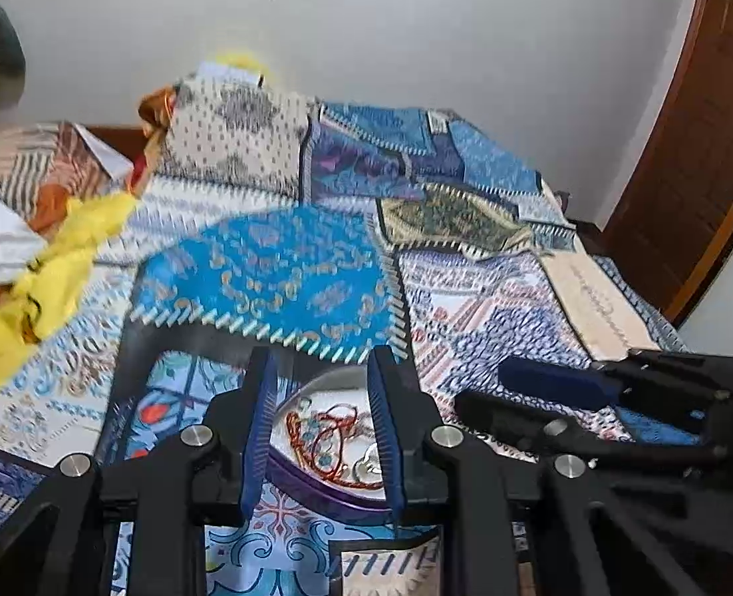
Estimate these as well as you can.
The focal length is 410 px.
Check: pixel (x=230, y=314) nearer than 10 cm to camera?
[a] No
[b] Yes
a
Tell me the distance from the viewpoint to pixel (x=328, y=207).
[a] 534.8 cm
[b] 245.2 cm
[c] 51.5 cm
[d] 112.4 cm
c
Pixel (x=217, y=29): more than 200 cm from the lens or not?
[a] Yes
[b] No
b
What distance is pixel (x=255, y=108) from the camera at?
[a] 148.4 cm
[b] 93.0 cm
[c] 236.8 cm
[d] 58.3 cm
d
